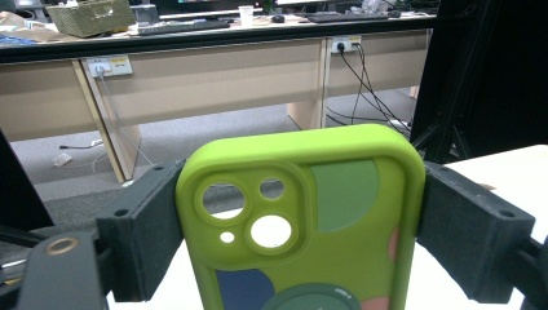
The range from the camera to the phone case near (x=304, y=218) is 0.08 meters.
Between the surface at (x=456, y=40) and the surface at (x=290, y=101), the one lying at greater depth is the surface at (x=290, y=101).
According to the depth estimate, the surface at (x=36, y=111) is 1.30 meters from the camera.
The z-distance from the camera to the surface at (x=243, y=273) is 0.09 meters.
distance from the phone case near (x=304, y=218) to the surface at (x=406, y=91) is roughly 2.82 meters
